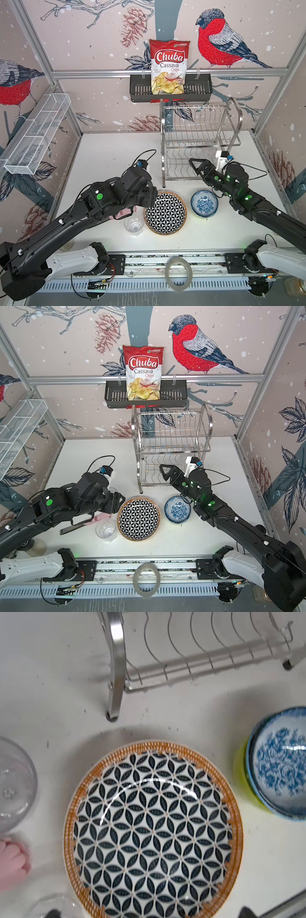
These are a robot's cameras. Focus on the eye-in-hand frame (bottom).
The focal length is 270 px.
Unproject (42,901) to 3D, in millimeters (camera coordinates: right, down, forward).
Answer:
(-125, 142, 301)

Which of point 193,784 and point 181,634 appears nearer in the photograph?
point 193,784

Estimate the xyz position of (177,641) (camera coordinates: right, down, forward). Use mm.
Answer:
(36, -173, 408)

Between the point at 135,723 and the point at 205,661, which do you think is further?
the point at 205,661

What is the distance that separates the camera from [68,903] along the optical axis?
30.7 centimetres

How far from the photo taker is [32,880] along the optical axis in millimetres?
302

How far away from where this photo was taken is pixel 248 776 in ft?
1.024

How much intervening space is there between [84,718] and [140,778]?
0.350ft

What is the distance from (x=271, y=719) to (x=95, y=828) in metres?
0.235

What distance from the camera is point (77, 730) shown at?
0.346 m

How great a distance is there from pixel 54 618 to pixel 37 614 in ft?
0.070

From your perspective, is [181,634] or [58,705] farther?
[181,634]

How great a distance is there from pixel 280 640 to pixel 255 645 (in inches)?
2.16

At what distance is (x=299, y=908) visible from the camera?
1.250ft

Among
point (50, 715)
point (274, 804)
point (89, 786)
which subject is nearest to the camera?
point (89, 786)

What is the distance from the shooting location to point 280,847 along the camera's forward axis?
1.278 ft

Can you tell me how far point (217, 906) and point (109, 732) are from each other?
0.769 ft

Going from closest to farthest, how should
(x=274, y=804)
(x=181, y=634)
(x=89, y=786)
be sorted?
(x=89, y=786), (x=274, y=804), (x=181, y=634)

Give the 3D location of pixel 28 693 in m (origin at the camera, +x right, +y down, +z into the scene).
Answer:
(-0.157, -0.085, 0.339)

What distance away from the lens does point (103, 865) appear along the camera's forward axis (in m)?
0.307

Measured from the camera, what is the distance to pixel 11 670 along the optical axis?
33.9cm

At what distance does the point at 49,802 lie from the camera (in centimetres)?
32.2

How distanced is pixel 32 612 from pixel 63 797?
236mm
